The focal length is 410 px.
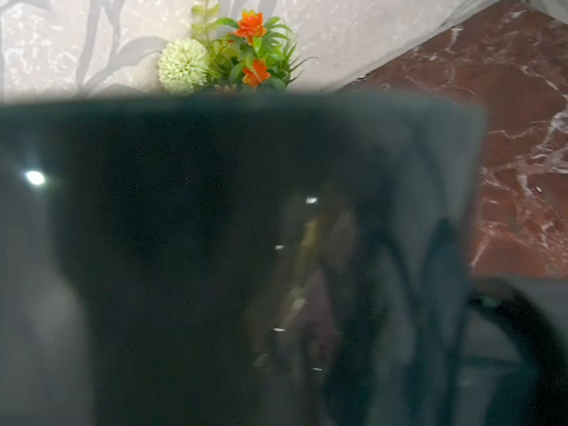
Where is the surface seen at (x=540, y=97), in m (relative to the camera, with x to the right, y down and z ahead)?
(0.321, -0.136, 0.635)

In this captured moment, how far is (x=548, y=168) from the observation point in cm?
56.7

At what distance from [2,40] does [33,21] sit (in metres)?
0.037

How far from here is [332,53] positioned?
0.668 metres

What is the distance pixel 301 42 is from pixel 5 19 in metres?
0.382

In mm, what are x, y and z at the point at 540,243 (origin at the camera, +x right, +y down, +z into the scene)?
(265, 35, 507)

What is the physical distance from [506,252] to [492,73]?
0.919 ft

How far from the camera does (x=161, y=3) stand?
1.542ft

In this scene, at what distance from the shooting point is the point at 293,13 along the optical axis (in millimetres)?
587

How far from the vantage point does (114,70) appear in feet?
1.577

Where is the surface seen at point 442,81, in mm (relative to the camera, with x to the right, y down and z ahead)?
(214, -171, 667)

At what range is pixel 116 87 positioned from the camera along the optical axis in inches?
19.37

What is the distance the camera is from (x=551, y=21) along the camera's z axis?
0.725m

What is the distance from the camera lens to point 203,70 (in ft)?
1.579

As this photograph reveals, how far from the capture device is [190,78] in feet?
1.582
